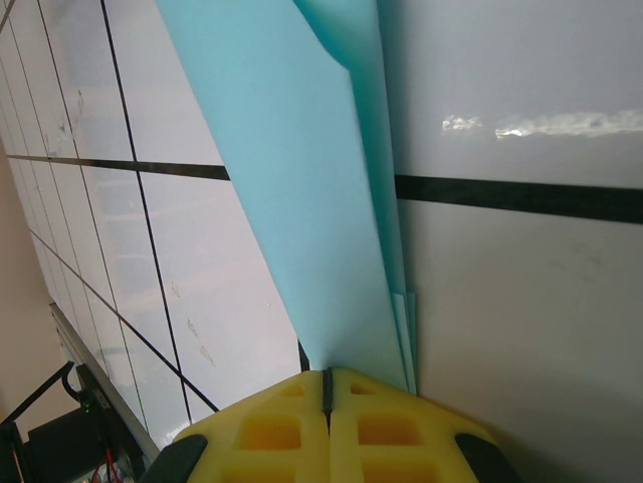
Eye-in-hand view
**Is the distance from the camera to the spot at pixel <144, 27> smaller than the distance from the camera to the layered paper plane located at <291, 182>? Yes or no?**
no

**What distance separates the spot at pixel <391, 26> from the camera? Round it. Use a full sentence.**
The camera is separated from the spot at pixel <391, 26> by 6cm.

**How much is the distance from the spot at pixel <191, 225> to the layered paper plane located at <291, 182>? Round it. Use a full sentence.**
Measured point to point, the spot at pixel <191, 225> and the layered paper plane located at <291, 182> are 7cm apart.

